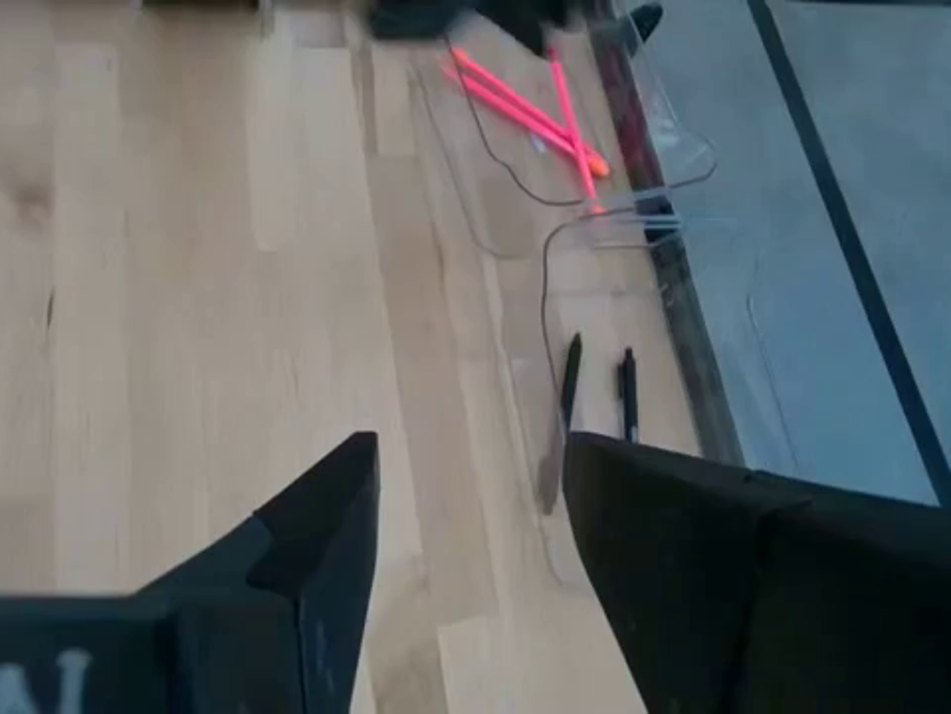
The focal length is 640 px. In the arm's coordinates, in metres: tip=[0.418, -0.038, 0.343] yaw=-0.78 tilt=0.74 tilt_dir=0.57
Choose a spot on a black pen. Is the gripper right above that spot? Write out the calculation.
Black pen: at (627, 373)
Spot straight below the gripper: (322, 554)
Gap right in the image ≈ 0.243 m
Gap up in the image ≈ 0.144 m
Image right, in the arm's axes = (cos(yaw), sin(yaw)) = (cos(-0.78), sin(-0.78)) = (0.711, -0.703)
Image up, in the arm's axes = (-sin(yaw), cos(yaw)) = (0.703, 0.711)
Move = gap right * image right + gap up * image up = 0.243 * (0.711, -0.703) + 0.144 * (0.703, 0.711) = (0.274, -0.068) m
Target = tip + move = (0.418, -0.038) + (0.274, -0.068) = (0.692, -0.106) m
Distance to move = sqrt(0.274^2 + (-0.068)^2) = 0.282 m
Lined up (within 0.02 m)? 0.282 >= 0.02, so no
